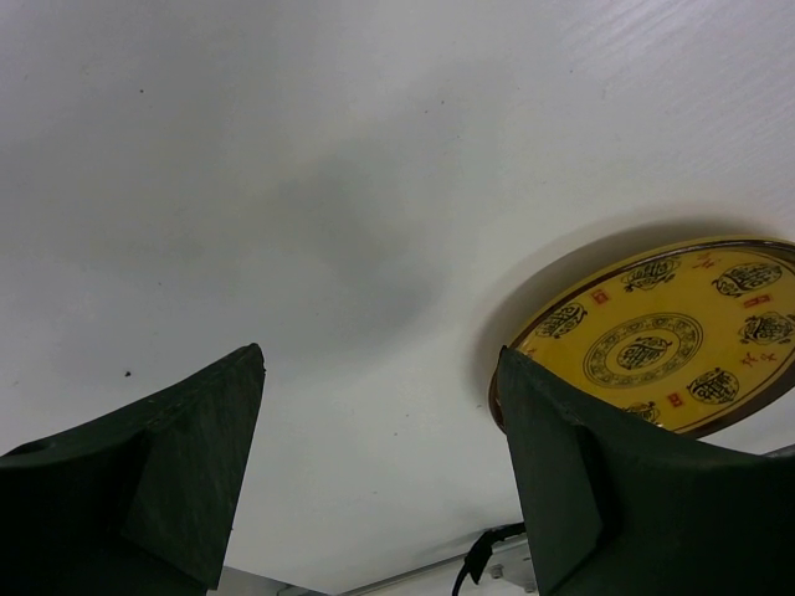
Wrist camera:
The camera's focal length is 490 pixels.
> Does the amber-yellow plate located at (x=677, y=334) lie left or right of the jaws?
Right.
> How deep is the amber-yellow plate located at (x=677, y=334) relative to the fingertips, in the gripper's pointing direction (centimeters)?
4.6 cm.
